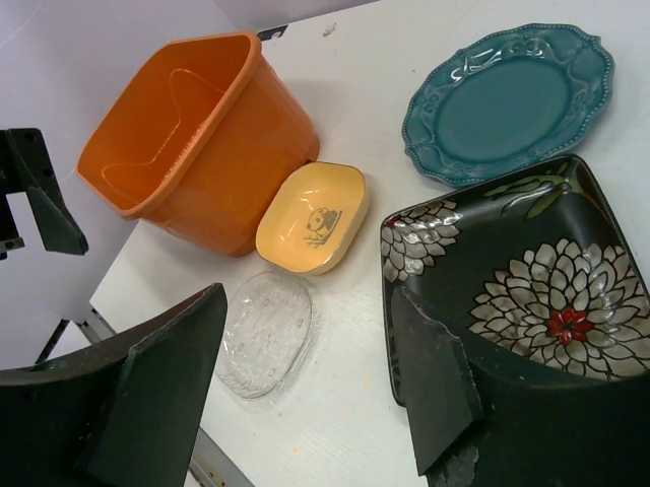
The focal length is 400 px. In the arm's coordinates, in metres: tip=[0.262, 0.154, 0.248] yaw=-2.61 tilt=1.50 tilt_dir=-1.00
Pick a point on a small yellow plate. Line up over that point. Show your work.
Small yellow plate: pixel (310, 223)
Spot straight below the gripper: (481, 410)
Gap right in the image ≈ -0.164 m
Gap up in the image ≈ 0.248 m
Image right, in the arm's axes = (cos(yaw), sin(yaw)) = (cos(-2.61), sin(-2.61)) = (-0.862, -0.507)
Image up, in the arm's axes = (-sin(yaw), cos(yaw)) = (0.507, -0.862)
Move = gap right * image right + gap up * image up = -0.164 * (-0.862, -0.507) + 0.248 * (0.507, -0.862) = (0.267, -0.131) m
Goal = tip + move = (0.262, 0.154) + (0.267, -0.131) = (0.529, 0.023) m
Length of the move = sqrt(0.267^2 + (-0.131)^2) = 0.297 m
Lined up before the move (within 0.02 m)? 0.297 >= 0.02, so no
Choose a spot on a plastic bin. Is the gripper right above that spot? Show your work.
Plastic bin: pixel (193, 152)
Spot straight below the gripper: (481, 410)
Gap right in the image ≈ -0.206 m
Gap up in the image ≈ 0.260 m
Image right, in the arm's axes = (cos(yaw), sin(yaw)) = (cos(-2.61), sin(-2.61)) = (-0.862, -0.507)
Image up, in the arm's axes = (-sin(yaw), cos(yaw)) = (0.507, -0.862)
Move = gap right * image right + gap up * image up = -0.206 * (-0.862, -0.507) + 0.260 * (0.507, -0.862) = (0.309, -0.120) m
Goal = tip + move = (0.262, 0.154) + (0.309, -0.120) = (0.571, 0.034) m
Length of the move = sqrt(0.309^2 + (-0.120)^2) = 0.331 m
Lined up (within 0.02 m)? 0.331 >= 0.02, so no
